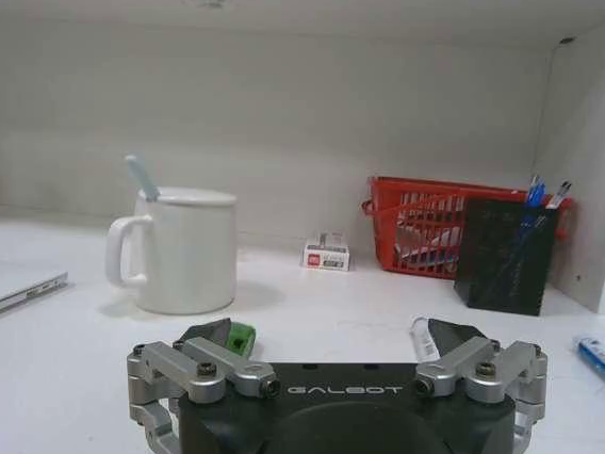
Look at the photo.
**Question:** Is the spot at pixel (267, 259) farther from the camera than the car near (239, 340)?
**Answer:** Yes.

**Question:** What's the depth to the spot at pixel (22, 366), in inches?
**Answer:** Its depth is about 9.6in.

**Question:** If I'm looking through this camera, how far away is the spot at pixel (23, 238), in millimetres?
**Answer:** I'd say 542mm.

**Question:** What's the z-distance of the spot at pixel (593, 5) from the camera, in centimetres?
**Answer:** 44.8cm, roughly.

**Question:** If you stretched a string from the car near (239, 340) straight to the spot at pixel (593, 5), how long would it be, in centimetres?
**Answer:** Roughly 51.1cm.

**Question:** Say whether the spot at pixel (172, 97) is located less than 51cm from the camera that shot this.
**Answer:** No.

